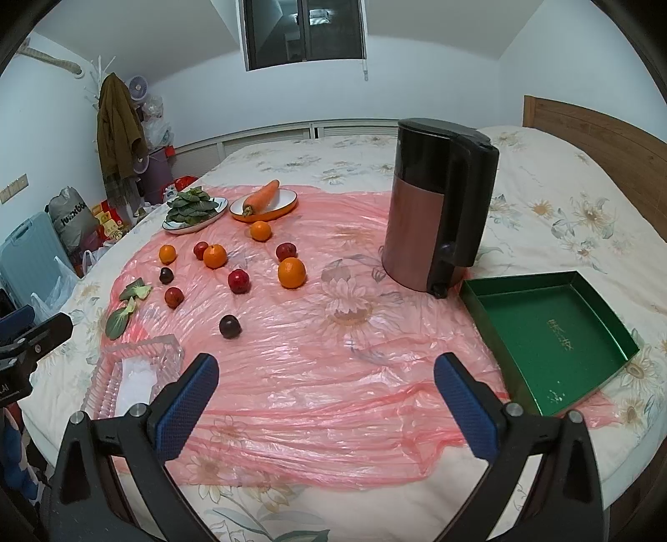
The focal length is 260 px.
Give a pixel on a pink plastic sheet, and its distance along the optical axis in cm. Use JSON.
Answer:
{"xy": [317, 375], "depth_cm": 24.4}

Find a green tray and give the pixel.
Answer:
(550, 338)

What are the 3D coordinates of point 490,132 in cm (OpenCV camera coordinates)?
(79.5, -71.0, 90.1)

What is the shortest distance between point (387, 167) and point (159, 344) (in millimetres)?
853

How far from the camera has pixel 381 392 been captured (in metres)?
0.218

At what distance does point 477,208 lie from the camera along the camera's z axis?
0.725 feet

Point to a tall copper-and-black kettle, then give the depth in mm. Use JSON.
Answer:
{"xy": [438, 209], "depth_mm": 290}

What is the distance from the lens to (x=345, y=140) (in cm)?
124.9

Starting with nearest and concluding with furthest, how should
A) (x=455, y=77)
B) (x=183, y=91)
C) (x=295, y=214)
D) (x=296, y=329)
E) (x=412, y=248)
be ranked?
(x=296, y=329) → (x=412, y=248) → (x=295, y=214) → (x=455, y=77) → (x=183, y=91)

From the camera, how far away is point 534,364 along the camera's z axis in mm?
223

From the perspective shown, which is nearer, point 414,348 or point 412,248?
point 414,348

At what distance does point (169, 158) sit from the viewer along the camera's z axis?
1852 mm

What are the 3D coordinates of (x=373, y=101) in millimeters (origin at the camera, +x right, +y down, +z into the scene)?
(358, -1359, 1598)

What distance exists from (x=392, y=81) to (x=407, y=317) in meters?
1.973

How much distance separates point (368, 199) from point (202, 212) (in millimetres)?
399

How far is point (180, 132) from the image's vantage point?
173.0cm

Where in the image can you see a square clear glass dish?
(134, 371)

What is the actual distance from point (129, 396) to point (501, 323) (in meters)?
0.499

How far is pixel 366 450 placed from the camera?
180mm

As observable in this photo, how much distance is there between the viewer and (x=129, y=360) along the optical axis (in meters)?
0.268

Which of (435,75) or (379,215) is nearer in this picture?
(379,215)
